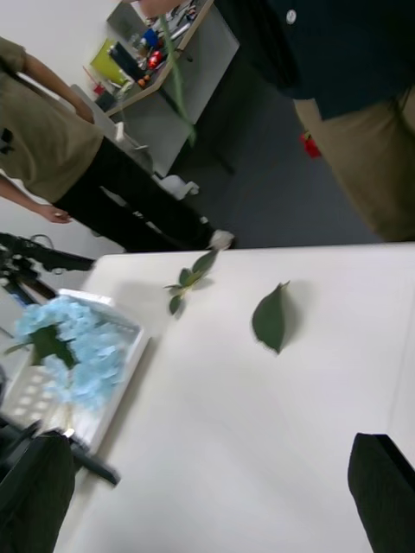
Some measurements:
Relative to the camera, is the surface at [305, 203] farther off than the surface at [66, 244]?
=> No
Relative to the camera, is the surface at [149, 193] farther off than the blue flowers at [73, 363]?
=> Yes
Relative to the camera, is the surface at [70, 380] farther off than the surface at [337, 198]?
=> No
Relative to the camera, is the surface at [162, 333] farther off than the surface at [79, 169]?
=> No
What's the spatial distance between the surface at [305, 203] and the surface at [337, 198] (metres)? Tell me briefly.
=> Around 0.16 meters.
Between the surface at [149, 193] and the blue flowers at [73, 363], how far is it (metres)? Tell me briefly.
=> They're about 1.00 meters apart.
What's the distance between the surface at [162, 333] and the surface at [66, 244] (metres)? Tell me briefly.
=> Somewhere around 1.89 meters.
